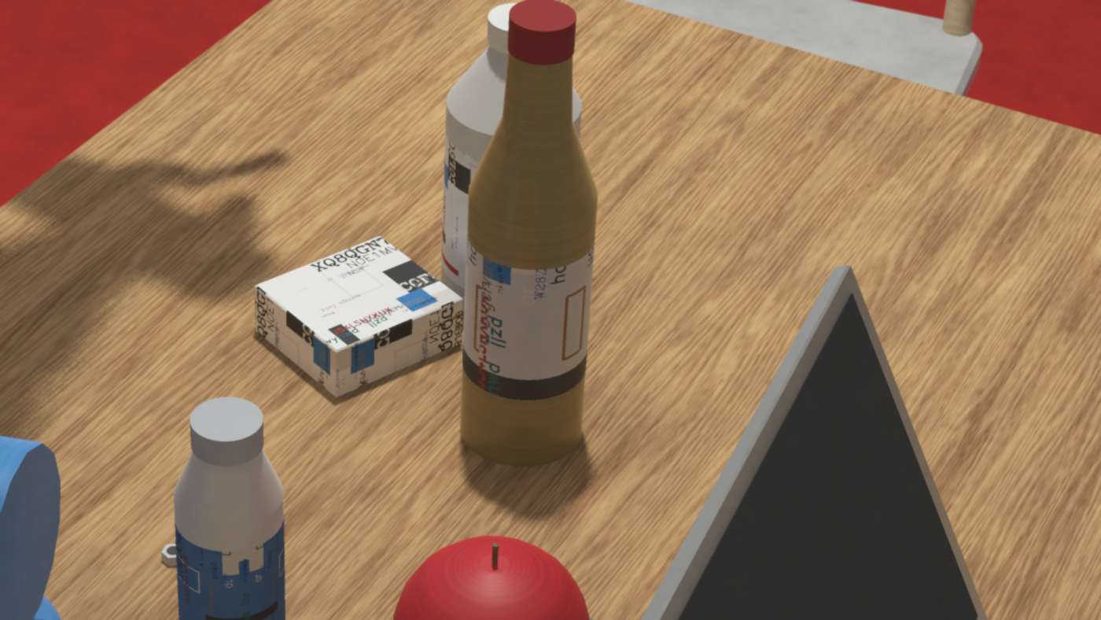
Do you think point (508,544) or the box at pixel (358,315) is closer to the camera?
A: the box at pixel (358,315) B: point (508,544)
B: point (508,544)
Which is closer: point (46,404), point (222,610)?
A: point (222,610) B: point (46,404)
A: point (222,610)
What's the length of the vector from the box at pixel (358,315) to point (222,602)?
A: 0.35 meters B: 0.24 meters
B: 0.24 meters
Depth estimate for point (818,281), please.
A: 2.13 meters B: 1.41 meters
B: 1.41 meters
what's the real distance the bottle at pixel (529,256) to point (517,406)
A: 0.78 meters B: 0.37 meters C: 0.09 meters D: 0.18 meters
C: 0.09 meters
